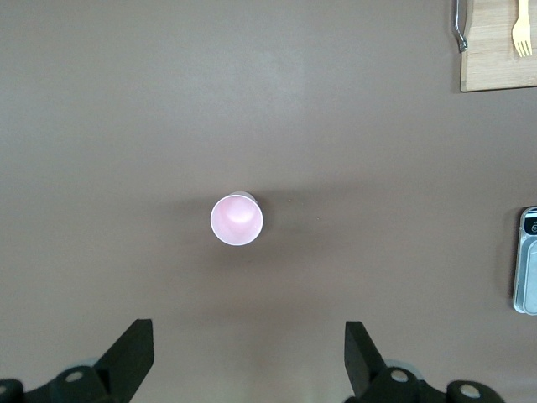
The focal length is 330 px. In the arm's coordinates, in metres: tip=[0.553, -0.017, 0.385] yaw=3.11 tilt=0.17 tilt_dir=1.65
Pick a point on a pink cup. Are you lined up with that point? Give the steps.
Pink cup: pixel (236, 216)
Spot straight below the gripper: (260, 182)
Offset right in the picture ≈ -0.041 m
Offset up in the picture ≈ -0.053 m
Picture right, in the arm's axes = (cos(yaw), sin(yaw)) = (cos(3.11), sin(3.11)) = (-1.000, 0.032)
Picture up, in the arm's axes = (-sin(yaw), cos(yaw)) = (-0.032, -1.000)
Move = offset right × picture right + offset up × picture up = -0.041 × (-1.000, 0.032) + (-0.053) × (-0.032, -1.000) = (0.043, 0.052) m
New position = tip + move = (0.553, -0.017) + (0.043, 0.052) = (0.596, 0.035) m
Length of the move = √(0.043² + 0.052²) = 0.067 m
Lined up (within 0.02 m)? 0.067 ≥ 0.02, so no
